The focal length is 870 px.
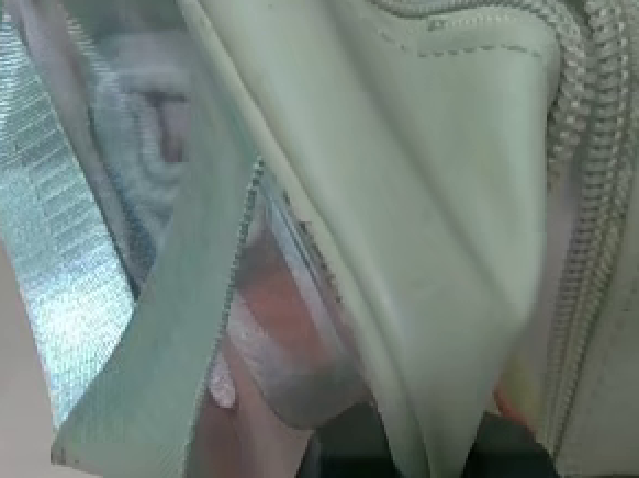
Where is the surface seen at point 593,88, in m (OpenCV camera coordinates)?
(0.027, -0.014, 0.086)

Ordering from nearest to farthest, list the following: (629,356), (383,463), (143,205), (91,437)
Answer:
(383,463) < (629,356) < (91,437) < (143,205)

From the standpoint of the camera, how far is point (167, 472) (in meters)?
0.14

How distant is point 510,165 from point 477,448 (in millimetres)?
27

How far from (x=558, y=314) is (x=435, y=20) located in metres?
0.03

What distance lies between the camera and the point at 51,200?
18.3 centimetres

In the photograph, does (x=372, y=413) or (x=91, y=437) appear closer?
(x=372, y=413)

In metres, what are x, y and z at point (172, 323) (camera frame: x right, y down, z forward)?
(-0.021, 0.012, 0.126)

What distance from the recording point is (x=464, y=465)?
0.248 feet

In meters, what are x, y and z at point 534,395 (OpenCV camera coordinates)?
(0.025, 0.018, 0.099)

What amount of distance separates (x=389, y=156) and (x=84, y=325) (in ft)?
0.33

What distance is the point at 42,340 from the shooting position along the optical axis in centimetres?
17.0

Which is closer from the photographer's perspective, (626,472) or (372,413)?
(372,413)

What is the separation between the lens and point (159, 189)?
17.8 cm

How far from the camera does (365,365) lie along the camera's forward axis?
0.256 feet

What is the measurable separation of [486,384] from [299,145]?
0.093 ft

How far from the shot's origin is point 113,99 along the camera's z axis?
18.8cm

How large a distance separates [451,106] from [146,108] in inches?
4.28

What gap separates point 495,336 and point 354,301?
0.53 inches

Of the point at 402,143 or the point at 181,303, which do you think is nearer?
the point at 402,143

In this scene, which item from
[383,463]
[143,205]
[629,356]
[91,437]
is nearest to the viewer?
[383,463]

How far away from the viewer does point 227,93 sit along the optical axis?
9.3 centimetres

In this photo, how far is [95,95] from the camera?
190 mm
